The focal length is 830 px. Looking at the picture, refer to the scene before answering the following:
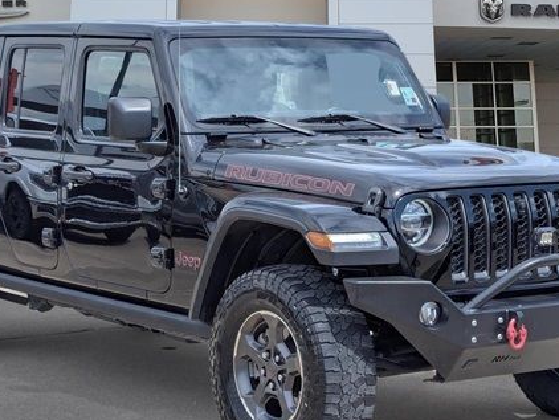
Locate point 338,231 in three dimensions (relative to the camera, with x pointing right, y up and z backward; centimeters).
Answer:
(24, -8, -336)

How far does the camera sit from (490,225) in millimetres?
3607

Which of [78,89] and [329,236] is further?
[78,89]

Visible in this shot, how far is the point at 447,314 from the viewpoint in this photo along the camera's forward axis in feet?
11.0

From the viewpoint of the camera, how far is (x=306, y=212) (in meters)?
3.45

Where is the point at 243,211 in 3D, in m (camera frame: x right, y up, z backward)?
(-0.16, -0.01, -3.72)

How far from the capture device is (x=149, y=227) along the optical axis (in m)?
4.43

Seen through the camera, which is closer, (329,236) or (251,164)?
(329,236)

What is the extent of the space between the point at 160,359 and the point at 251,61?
2414 mm

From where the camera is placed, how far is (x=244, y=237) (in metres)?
3.96

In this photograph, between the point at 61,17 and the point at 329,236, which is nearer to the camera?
the point at 329,236

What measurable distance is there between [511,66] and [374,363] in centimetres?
3103

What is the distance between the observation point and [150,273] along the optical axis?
4477 mm

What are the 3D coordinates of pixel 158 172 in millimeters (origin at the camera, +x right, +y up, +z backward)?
(-641, 196, -4392)

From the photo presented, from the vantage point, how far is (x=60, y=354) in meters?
6.14

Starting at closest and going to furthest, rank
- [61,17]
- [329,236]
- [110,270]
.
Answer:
[329,236], [110,270], [61,17]

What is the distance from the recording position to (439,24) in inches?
1001

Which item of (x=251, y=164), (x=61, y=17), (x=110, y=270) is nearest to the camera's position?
(x=251, y=164)

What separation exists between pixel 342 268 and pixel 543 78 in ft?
120

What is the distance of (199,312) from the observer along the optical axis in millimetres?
4080

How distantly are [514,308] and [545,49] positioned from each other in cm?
2878

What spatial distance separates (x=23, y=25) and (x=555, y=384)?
404 cm

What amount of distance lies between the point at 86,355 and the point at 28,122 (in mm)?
1820
